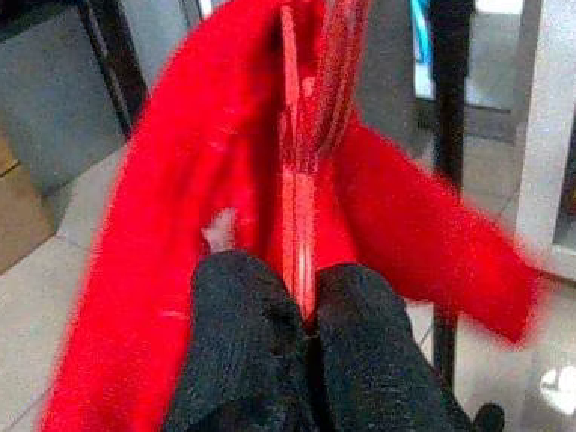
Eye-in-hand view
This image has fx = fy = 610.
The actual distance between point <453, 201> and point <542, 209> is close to 86 centimetres.
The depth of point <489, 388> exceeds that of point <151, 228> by 80 centimetres.
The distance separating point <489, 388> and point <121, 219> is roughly 92 centimetres.
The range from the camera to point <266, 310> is 8 centimetres.
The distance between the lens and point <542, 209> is 98 centimetres.
